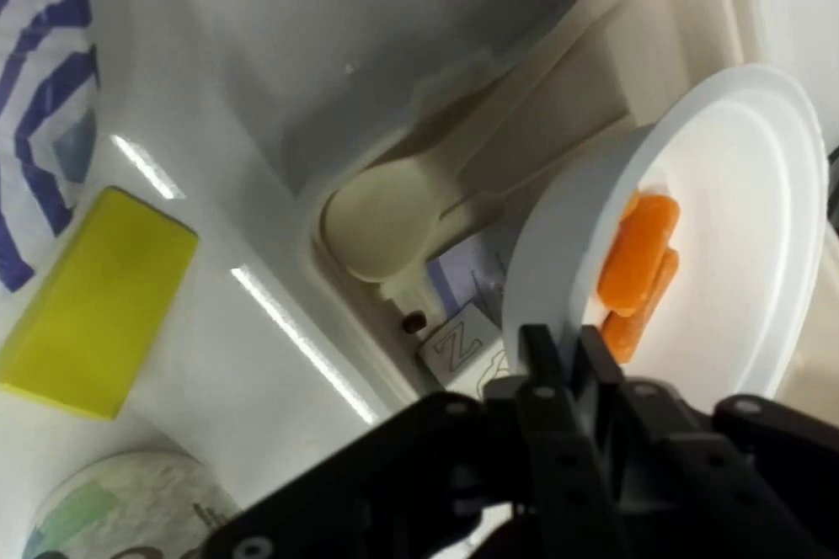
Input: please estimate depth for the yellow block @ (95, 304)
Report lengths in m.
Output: Roughly 0.170 m.
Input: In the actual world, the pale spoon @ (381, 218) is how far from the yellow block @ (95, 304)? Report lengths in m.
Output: About 0.092 m.
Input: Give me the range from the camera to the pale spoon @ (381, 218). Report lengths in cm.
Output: The depth is 21.6 cm.
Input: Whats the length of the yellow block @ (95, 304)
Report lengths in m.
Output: I make the yellow block @ (95, 304) about 0.061 m.
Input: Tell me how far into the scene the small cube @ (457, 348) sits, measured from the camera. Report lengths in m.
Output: Close to 0.242 m.
